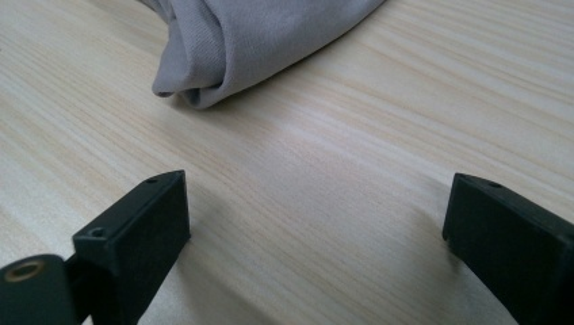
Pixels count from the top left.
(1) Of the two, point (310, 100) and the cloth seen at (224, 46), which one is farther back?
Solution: point (310, 100)
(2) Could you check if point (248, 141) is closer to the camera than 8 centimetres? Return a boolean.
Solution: false
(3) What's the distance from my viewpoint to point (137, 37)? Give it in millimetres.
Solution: approx. 147 millimetres
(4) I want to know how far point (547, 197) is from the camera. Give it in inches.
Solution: approx. 4.4 inches
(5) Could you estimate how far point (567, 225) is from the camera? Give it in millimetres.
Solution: approx. 61 millimetres
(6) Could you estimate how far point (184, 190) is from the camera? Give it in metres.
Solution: approx. 0.084 metres
